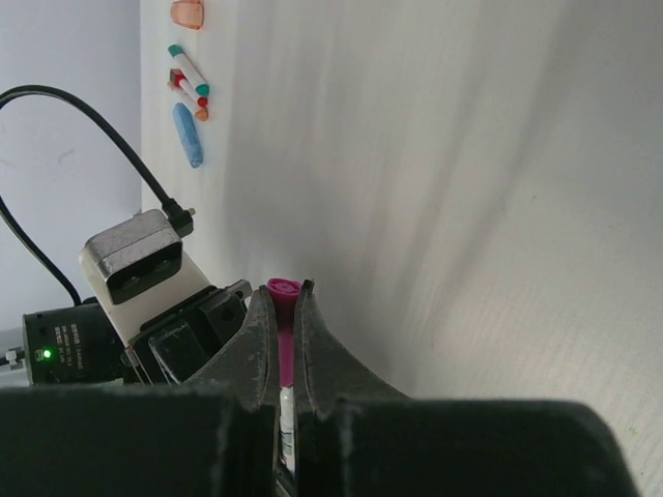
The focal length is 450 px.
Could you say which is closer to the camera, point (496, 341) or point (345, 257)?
point (496, 341)

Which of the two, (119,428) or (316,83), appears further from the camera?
(316,83)

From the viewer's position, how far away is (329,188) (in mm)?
271

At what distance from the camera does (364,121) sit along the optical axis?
0.783 ft

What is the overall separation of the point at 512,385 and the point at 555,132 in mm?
96

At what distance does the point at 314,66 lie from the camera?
27.2cm

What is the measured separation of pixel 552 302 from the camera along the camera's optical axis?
0.537 ft

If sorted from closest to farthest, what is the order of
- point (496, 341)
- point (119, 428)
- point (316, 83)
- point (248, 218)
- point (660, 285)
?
1. point (119, 428)
2. point (660, 285)
3. point (496, 341)
4. point (316, 83)
5. point (248, 218)

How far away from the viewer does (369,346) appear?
256mm

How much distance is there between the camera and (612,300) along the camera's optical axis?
0.482ft

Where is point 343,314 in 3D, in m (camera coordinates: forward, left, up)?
(0.274, -0.007, -0.040)

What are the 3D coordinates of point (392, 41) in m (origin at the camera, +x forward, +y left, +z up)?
(0.215, -0.028, 0.098)

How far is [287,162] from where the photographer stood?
312mm

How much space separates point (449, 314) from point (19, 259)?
83.8 centimetres

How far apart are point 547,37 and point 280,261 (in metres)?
0.228

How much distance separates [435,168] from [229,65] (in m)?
0.255

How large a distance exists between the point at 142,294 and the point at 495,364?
0.584 ft

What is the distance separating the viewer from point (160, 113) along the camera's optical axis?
0.599 m

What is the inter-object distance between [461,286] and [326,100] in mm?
137

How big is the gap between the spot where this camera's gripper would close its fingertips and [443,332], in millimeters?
90

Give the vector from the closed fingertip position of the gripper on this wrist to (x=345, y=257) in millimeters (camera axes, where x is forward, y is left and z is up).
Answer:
(117, -22, 12)

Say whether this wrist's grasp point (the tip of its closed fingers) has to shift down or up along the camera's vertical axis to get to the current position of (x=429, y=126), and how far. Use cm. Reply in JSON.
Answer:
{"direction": "up", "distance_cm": 7.1}

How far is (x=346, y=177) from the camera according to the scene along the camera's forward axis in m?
0.257

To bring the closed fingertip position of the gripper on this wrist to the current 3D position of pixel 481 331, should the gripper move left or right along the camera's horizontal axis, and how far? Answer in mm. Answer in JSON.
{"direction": "right", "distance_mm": 76}

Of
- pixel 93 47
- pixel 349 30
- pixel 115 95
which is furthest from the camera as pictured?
pixel 115 95

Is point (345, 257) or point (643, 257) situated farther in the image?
point (345, 257)

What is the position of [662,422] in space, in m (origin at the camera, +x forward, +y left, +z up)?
(0.139, -0.097, -0.051)
